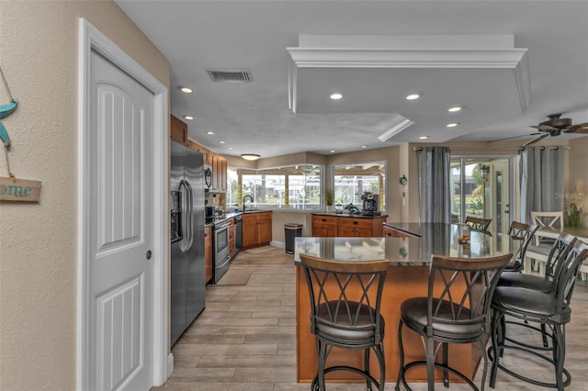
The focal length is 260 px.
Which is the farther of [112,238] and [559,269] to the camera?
[559,269]

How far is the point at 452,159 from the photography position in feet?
16.9

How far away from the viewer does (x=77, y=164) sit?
3.94ft

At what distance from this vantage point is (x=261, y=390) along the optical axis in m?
1.83

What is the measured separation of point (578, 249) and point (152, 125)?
3.09 m

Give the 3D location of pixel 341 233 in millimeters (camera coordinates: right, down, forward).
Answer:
(1033, 833, 5578)

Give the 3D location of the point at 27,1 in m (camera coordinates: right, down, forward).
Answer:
(-1.03, -0.75, 0.99)

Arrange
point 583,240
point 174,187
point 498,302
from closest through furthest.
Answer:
point 498,302
point 174,187
point 583,240

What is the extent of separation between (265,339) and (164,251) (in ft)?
4.29

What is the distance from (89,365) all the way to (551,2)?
313cm

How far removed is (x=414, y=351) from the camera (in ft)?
6.46

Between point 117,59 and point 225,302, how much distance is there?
9.23ft

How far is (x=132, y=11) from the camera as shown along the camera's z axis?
1.49m

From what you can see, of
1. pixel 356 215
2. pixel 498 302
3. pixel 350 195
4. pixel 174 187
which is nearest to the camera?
pixel 498 302

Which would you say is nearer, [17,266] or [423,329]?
[17,266]

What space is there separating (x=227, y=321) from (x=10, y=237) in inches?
88.3

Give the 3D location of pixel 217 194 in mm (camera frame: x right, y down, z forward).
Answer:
(-1775, -32, 5910)

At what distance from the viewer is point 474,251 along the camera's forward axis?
2100 mm

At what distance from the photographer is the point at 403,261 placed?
1732mm

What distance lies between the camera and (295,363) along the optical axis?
2.10m

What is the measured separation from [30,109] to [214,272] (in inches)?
130

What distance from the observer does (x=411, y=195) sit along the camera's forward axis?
4918 mm

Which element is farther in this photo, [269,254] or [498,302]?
[269,254]
